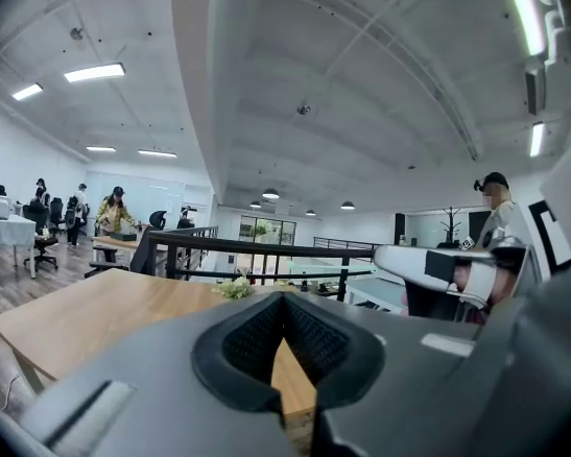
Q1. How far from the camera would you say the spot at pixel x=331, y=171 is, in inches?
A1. 228.9 inches, roughly.

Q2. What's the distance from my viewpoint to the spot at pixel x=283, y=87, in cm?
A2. I'd say 227.2 centimeters.

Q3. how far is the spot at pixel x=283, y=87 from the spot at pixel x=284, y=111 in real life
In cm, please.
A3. Straight line: 66.7 centimeters.

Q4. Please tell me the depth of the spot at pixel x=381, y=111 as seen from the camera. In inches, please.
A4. 96.1 inches from the camera.

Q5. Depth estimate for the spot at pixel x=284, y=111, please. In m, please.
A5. 2.939 meters, roughly.

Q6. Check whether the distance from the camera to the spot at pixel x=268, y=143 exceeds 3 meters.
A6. yes

